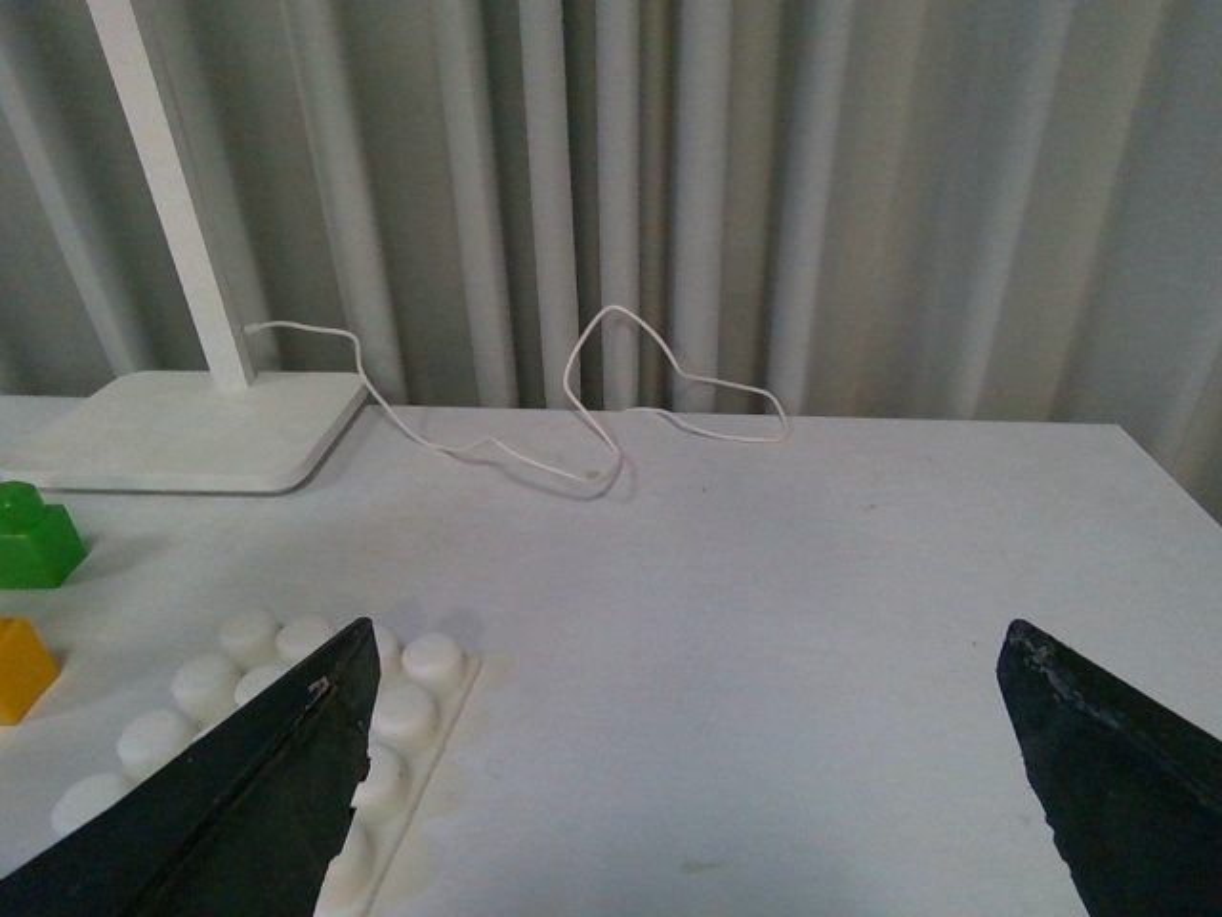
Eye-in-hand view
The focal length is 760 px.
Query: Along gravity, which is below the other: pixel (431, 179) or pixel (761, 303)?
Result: pixel (761, 303)
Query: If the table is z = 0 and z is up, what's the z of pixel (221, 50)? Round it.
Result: roughly 25 cm
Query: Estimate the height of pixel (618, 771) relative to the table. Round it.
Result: roughly 0 cm
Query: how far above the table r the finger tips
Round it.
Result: roughly 20 cm
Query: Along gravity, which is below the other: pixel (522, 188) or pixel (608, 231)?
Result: pixel (608, 231)
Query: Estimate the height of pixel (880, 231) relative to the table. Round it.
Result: roughly 13 cm
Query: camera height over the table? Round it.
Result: roughly 28 cm
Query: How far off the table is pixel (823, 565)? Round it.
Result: roughly 0 cm
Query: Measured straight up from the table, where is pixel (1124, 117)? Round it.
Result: roughly 21 cm
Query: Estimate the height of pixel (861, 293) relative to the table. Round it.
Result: roughly 8 cm
